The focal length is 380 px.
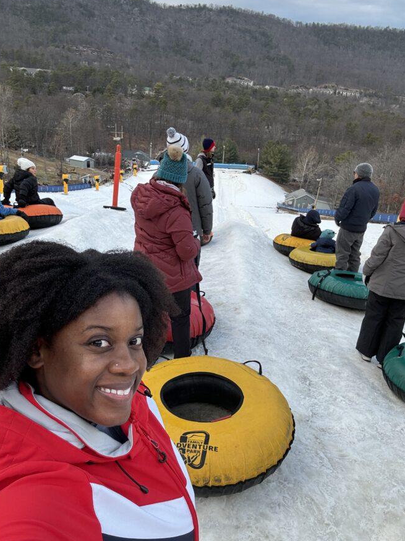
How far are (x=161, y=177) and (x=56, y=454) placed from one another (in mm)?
2574

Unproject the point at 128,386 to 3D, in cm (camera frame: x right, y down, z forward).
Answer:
(-21, 33, 105)

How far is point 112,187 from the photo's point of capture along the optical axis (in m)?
21.9

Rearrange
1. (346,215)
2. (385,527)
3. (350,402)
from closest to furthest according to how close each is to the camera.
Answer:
(385,527) < (350,402) < (346,215)

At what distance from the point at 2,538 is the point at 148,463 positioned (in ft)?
1.49

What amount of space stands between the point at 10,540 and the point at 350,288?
18.5 feet

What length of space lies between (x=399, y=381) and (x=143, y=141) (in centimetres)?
8191

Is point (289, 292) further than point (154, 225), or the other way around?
point (289, 292)

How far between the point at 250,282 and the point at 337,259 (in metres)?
1.58

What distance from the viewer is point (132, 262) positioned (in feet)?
4.34

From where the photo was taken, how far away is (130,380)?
1.05 m

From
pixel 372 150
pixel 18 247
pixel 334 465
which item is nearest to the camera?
pixel 18 247

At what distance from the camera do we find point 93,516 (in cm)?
85

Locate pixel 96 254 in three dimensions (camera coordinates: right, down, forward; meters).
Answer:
(-0.36, -0.06, 1.28)

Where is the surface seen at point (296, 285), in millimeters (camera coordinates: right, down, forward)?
(1695, 265, 6904)

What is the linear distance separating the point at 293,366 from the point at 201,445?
7.06ft

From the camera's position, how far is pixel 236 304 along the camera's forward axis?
5.58 m

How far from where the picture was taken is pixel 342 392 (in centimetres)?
387

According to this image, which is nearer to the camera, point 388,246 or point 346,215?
point 388,246

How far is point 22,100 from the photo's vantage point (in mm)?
72594

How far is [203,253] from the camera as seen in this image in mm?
8344

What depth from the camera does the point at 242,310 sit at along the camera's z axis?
5.38m

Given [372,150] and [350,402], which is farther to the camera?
[372,150]
